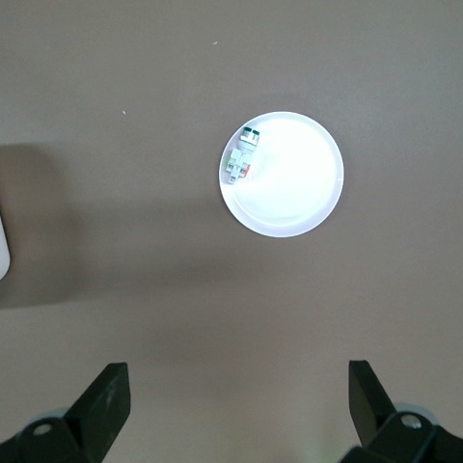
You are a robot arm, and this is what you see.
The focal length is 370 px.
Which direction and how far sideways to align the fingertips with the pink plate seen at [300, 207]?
The side-to-side move that centers the gripper on the pink plate is 7.2 centimetres to the right.
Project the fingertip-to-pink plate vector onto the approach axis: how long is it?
The pink plate lies ahead of the gripper tips, along the gripper axis, by 42.2 centimetres.
